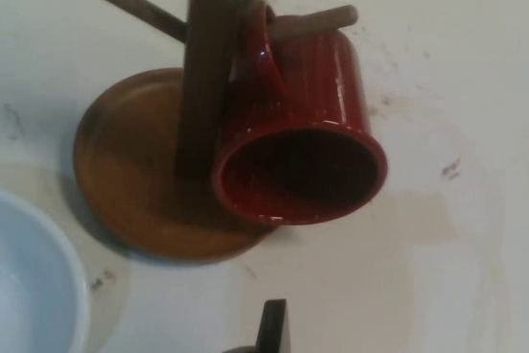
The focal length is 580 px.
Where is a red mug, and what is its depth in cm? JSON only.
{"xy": [299, 161], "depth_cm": 38.1}
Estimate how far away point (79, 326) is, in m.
0.277
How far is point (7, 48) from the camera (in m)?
0.408
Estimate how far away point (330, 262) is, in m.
0.406
